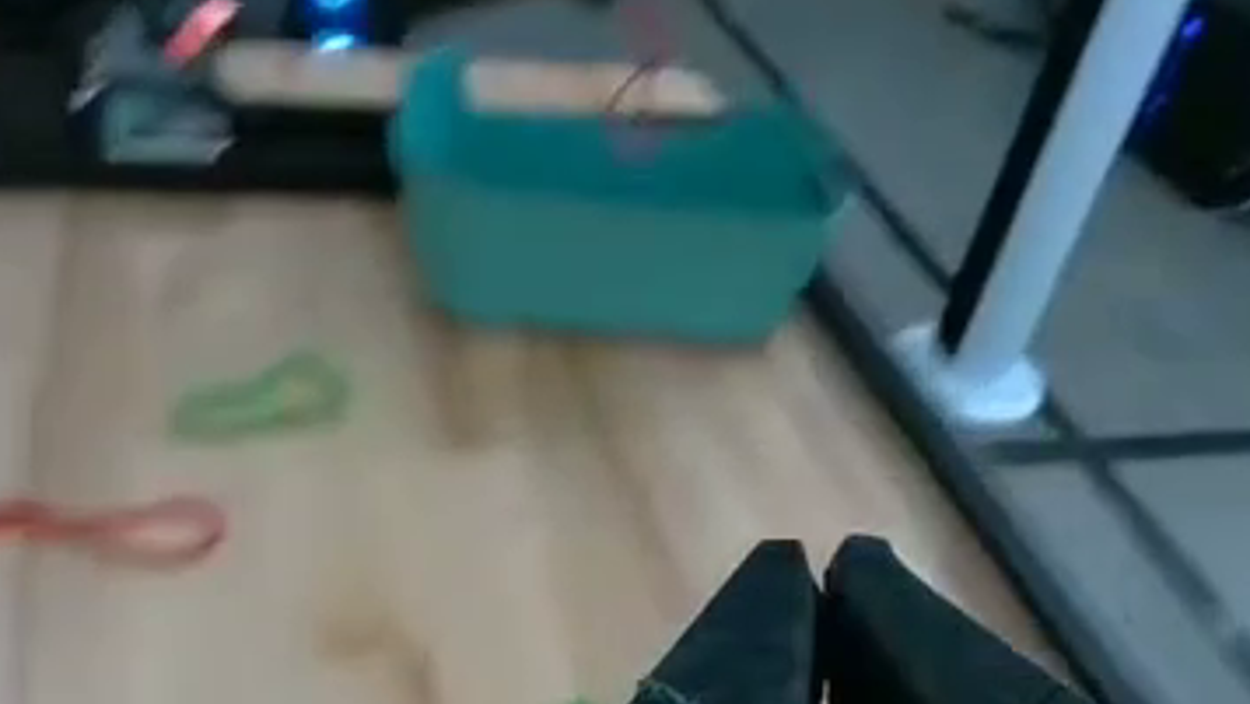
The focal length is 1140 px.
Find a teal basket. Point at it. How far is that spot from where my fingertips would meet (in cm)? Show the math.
Where the fingertips would meet: at (835, 602), depth ≈ 10.9 cm
Teal basket: at (610, 232), depth ≈ 48.6 cm
Forward = object depth − fingertip depth = 48.6 − 10.9 = 37.7 cm
Right of the fingertips ≈ -5.9 cm
Down from the fingertips ≈ -9.3 cm
Distance = √(forward² + right² + down²) = √(37.7² + (-5.9)² + (-9.3)²) = 39.3 cm
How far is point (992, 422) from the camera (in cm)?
201.4
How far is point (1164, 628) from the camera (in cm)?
168.1
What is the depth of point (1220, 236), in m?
2.882
